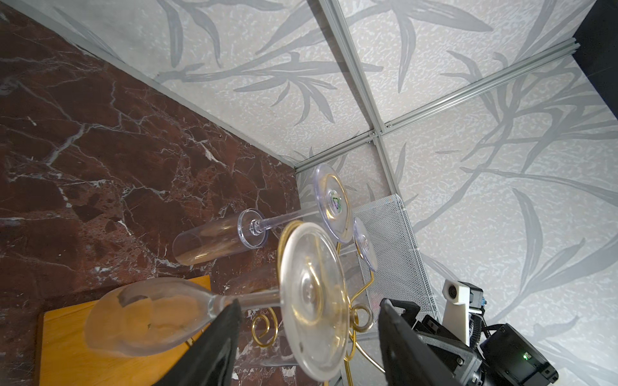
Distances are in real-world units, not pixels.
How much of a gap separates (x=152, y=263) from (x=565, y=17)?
1.083 meters

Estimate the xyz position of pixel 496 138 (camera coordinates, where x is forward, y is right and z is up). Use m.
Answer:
(0.695, 0.602, 0.163)

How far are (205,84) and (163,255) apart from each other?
0.382 meters

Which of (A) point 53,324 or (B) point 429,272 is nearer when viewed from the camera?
(A) point 53,324

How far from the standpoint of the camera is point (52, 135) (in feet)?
0.985

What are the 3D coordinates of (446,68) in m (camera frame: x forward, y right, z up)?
(0.647, 0.412, 0.347)

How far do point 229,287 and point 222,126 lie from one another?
0.405m

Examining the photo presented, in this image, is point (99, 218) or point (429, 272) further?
point (429, 272)

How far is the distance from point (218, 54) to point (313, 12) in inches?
8.58

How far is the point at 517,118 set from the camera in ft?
2.226

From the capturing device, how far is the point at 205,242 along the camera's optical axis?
10.57 inches

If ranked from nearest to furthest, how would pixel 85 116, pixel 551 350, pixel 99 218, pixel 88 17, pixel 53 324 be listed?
1. pixel 53 324
2. pixel 99 218
3. pixel 85 116
4. pixel 88 17
5. pixel 551 350

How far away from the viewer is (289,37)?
1.549ft

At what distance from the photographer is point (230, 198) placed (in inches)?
22.10

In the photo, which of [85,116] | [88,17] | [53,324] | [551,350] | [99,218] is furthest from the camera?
[551,350]

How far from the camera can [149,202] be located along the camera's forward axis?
387 millimetres

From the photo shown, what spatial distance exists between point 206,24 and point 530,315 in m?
1.020

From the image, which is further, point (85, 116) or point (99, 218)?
point (85, 116)

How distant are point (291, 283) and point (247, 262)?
1.588ft

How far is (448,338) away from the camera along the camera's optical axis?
0.313 metres

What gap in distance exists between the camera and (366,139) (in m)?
0.872

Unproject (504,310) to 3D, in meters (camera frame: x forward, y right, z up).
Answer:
(0.615, 0.552, -0.310)

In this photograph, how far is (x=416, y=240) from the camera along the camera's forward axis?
2.350ft
